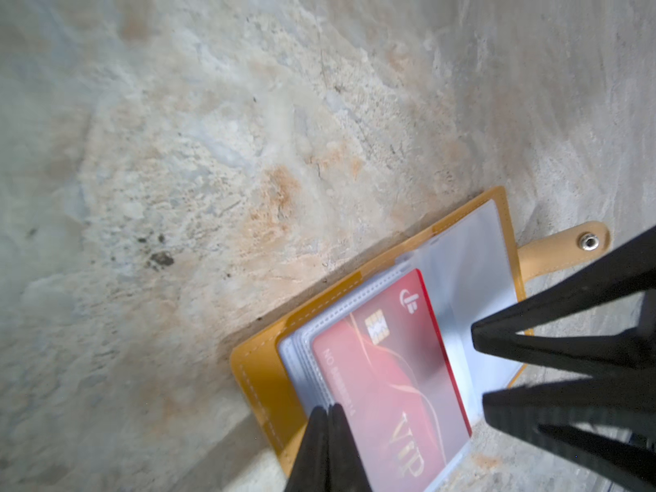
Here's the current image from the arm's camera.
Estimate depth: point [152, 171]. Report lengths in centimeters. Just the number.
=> 8.4
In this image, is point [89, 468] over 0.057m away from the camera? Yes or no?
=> Yes
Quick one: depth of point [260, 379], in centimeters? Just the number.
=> 9.2
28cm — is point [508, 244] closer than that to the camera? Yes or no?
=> Yes
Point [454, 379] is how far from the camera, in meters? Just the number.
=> 0.127
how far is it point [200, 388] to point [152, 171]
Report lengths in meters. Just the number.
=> 0.066
